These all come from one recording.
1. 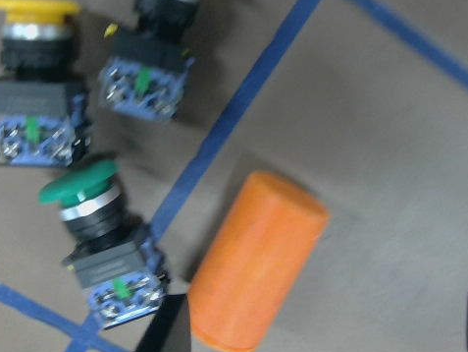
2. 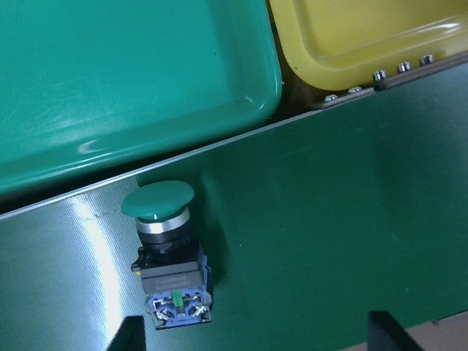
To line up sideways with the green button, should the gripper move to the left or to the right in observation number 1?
left
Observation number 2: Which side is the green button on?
left
